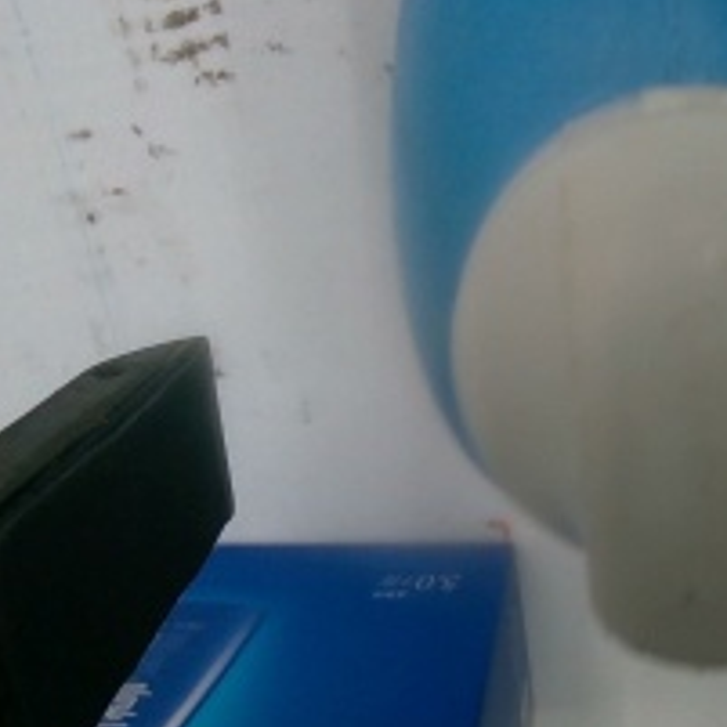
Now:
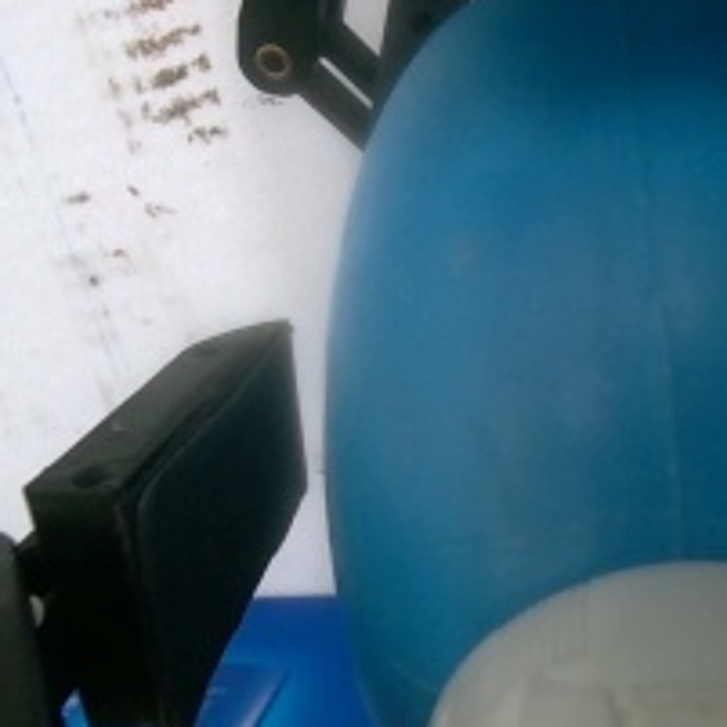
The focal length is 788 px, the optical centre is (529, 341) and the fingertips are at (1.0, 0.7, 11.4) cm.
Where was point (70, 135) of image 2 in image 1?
[77, 71]
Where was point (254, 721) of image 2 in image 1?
[228, 660]
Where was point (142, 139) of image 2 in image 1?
[149, 79]
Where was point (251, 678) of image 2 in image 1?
[225, 615]
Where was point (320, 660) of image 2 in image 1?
[295, 602]
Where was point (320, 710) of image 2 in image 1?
[295, 648]
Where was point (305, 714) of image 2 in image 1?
[285, 653]
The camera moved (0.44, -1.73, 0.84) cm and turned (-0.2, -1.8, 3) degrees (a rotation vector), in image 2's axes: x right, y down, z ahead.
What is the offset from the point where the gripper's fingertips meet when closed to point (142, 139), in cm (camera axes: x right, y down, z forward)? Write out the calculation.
Match in image 1: (149, 79)
Lens distortion: small
With the camera's turn undone = (149, 79) rotated by (0.2, 1.8, -3) degrees = (166, 99)
Shift in y = 99 − 139 = -40 px
Pixels from centre = 99 − 341 = -242 px
Depth = (focal length × move down − pixels from centre × move ahead) / shift = (788 × (-1.73) − (-242) × 0.84) / (-40) = (-1363.24 − (-203.28)) / (-40) = -1159.96 / (-40) = 29.0 cm
Right of the camera = (x − centre x) × depth / focal length = (142 − 529) × 29.0 / 788 = -14.2 cm
Down from the camera = (y − centre y) × depth / focal length = (139 − 341) × 29.0 / 788 = -7.4 cm
From the fingertips = (right, down, depth) − fingertips = (-14.2, -7.4, 29.0) − (1.0, 0.7, 11.4) = (-15.2, -8.1, 17.6) cm
If I closed now, would that point be between the fingertips? no
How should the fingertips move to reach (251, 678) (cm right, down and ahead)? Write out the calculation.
Match in image 1: (225, 615)
Lens distortion: small
With the camera's turn undone = (225, 615) rotated by (0.2, 1.8, -3) degrees = (268, 624)
Shift in y = 624 − 678 = -54 px
Pixels from centre = 624 − 341 = 283 px
Depth = (focal length × move down − pixels from centre × move ahead) / shift = (788 × (-1.73) − 283 × 0.84) / (-54) = (-1363.24 − 237.72) / (-54) = -1600.96 / (-54) = 29.6 cm
Right of the camera ≈ -10.5 cm
Down from the camera ≈ 12.8 cm
From the fingertips = (right, down, depth) − fingertips = (-10.5, 12.8, 29.6) − (1.0, 0.7, 11.4) = (-11.5, 12.1, 18.2) cm
If I closed now, would that point be between the fingertips? no
